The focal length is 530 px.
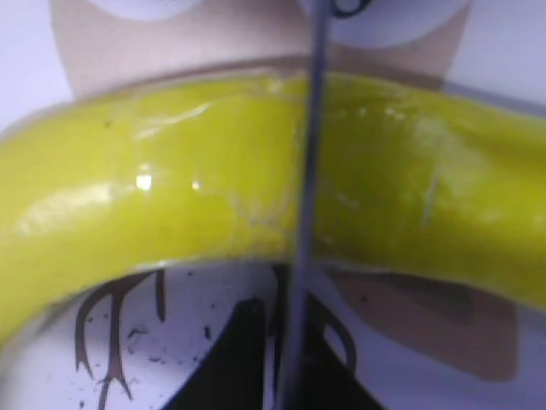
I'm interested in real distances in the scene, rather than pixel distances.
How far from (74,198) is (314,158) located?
3.9 cm

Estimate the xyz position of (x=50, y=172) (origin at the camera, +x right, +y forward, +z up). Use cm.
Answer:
(-3.6, 8.6, 0.5)

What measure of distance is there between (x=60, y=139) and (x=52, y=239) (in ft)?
0.05

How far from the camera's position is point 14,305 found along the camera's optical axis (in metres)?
0.09

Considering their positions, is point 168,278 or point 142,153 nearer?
point 142,153

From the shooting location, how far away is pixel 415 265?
86 mm

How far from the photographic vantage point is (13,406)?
0.13 m

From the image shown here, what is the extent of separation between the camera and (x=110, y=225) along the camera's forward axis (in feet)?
0.28

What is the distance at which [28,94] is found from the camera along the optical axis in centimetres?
10.7

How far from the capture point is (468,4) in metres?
0.10

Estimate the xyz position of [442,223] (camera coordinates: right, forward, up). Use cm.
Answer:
(2.6, 8.2, -0.3)

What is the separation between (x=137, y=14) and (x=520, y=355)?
10.6cm

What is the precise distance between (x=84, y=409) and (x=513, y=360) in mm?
98

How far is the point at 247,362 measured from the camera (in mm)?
89

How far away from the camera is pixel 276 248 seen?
86mm

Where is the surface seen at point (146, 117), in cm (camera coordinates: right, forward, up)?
(-2.0, 8.5, 1.4)

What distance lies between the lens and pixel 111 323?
119 mm

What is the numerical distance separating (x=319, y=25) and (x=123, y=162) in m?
0.04

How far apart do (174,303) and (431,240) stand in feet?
0.19

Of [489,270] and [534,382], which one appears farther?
[534,382]

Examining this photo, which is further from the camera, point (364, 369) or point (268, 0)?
point (364, 369)
